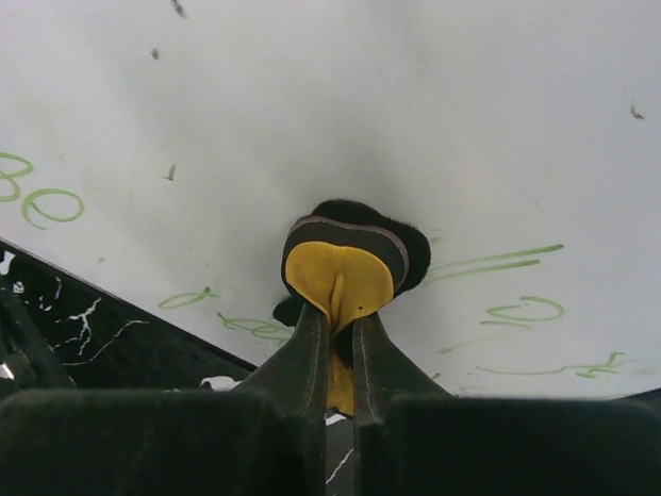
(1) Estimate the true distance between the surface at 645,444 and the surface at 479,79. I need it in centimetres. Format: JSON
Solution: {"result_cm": 8.4}
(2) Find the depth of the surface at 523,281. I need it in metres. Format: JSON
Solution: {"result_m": 0.138}
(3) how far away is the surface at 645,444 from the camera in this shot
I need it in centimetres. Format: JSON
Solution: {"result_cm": 3.2}
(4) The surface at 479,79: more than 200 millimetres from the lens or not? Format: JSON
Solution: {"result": false}
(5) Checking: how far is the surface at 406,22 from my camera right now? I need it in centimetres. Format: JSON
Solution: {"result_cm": 9.3}
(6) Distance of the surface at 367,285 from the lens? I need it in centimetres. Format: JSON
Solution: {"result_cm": 12.1}
